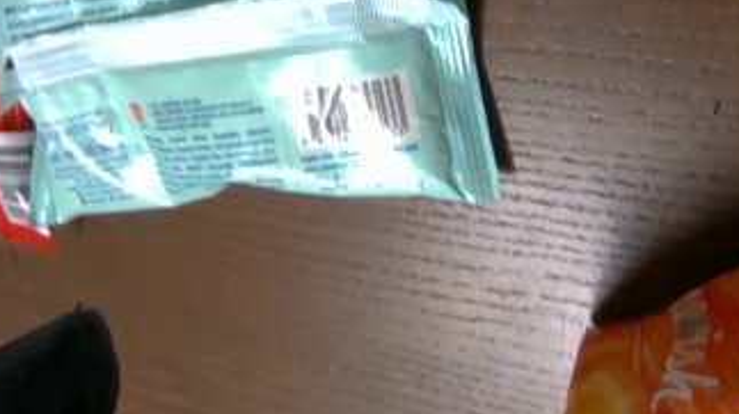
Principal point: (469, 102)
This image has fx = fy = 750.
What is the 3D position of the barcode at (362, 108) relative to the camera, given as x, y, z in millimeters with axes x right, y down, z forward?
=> (-24, 2, 168)
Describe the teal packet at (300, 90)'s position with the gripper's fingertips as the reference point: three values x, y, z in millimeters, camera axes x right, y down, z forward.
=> (-38, -37, 74)
